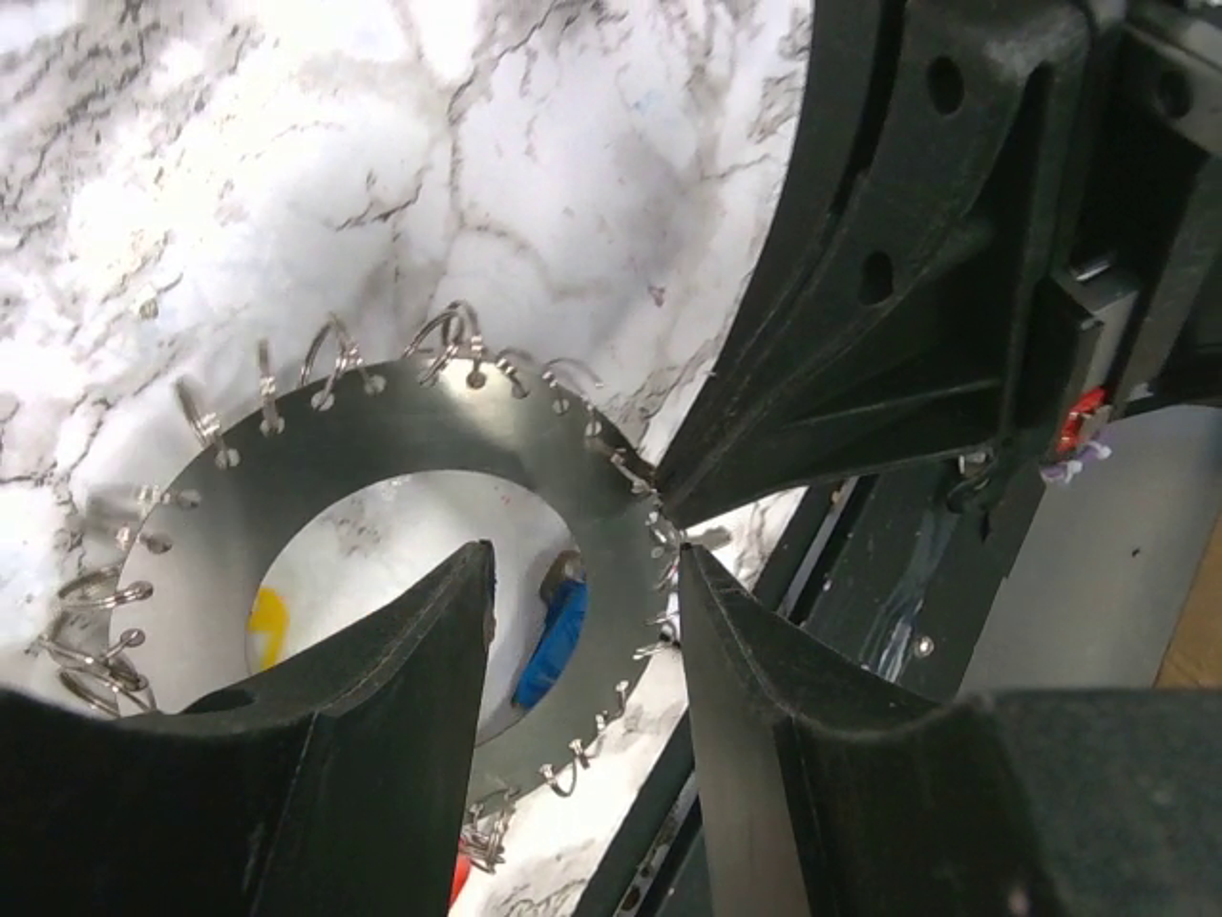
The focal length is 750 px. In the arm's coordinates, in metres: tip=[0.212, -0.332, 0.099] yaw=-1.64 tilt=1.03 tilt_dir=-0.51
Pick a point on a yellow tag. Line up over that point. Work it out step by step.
Yellow tag: pixel (270, 616)
Where the gripper would land: (426, 534)
Gap right in the image ≈ -0.044 m
Gap up in the image ≈ -0.018 m
Image right, in the arm's axes = (cos(yaw), sin(yaw)) = (cos(-1.64), sin(-1.64)) = (-0.069, -0.998)
Image up, in the arm's axes = (-sin(yaw), cos(yaw)) = (0.998, -0.069)
Move = gap right × image right + gap up × image up = -0.044 × (-0.069, -0.998) + (-0.018) × (0.998, -0.069) = (-0.015, 0.045) m
Target = tip + move = (0.212, -0.332) + (-0.015, 0.045) = (0.197, -0.287) m
Length of the move = √((-0.015)² + 0.045²) = 0.047 m
Lined up before the move (within 0.02 m)? 0.047 ≥ 0.02, so no
